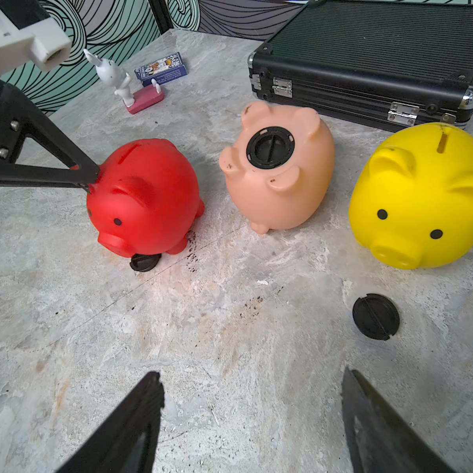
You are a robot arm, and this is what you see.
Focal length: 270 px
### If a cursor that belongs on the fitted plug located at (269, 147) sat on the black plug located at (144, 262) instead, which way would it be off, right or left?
left

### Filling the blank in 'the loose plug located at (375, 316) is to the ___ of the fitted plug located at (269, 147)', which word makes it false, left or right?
left

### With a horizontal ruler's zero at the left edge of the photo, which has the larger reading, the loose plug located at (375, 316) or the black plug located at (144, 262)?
the loose plug

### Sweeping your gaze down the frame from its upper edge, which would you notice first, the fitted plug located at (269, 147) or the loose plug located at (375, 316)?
the fitted plug

